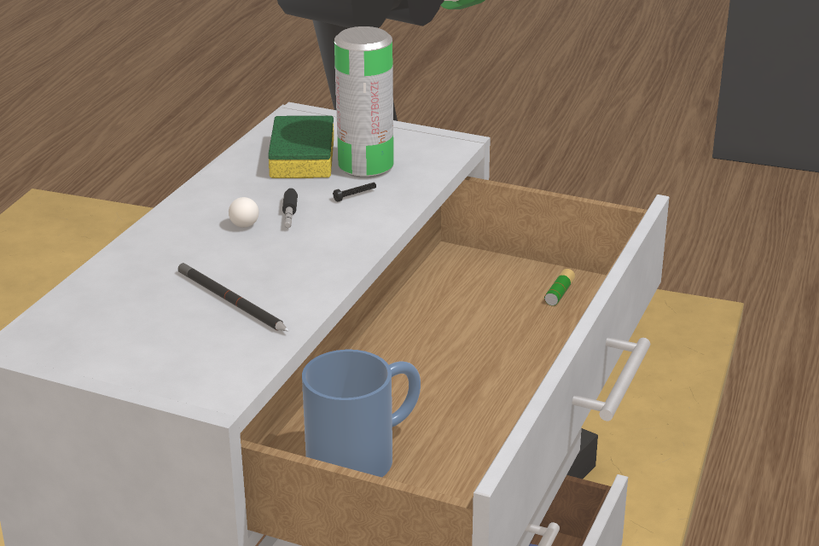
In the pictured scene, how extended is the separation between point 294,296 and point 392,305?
0.212 meters

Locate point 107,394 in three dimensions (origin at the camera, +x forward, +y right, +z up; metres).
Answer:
(1.057, -0.221, -0.089)

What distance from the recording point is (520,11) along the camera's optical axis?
517.8cm

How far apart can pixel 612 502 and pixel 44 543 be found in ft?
1.994

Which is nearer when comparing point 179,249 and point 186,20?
point 179,249

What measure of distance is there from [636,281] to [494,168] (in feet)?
9.178

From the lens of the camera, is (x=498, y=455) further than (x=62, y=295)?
No

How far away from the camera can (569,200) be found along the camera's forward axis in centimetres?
139.8

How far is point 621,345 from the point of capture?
122.5cm

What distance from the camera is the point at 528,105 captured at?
4.461 metres

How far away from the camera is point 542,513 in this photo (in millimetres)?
1444

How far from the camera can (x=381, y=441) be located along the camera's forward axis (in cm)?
113.1

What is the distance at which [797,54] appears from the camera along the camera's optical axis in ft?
12.804

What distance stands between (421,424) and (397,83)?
11.437ft

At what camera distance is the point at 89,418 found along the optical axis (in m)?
1.075

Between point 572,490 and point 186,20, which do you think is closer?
point 572,490

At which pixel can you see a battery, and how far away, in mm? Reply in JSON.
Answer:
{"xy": [560, 287], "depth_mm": 1375}

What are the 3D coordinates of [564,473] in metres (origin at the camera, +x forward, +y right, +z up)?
(1.501, 0.161, -0.208)

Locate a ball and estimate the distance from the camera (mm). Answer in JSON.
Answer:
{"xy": [243, 212], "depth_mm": 1261}
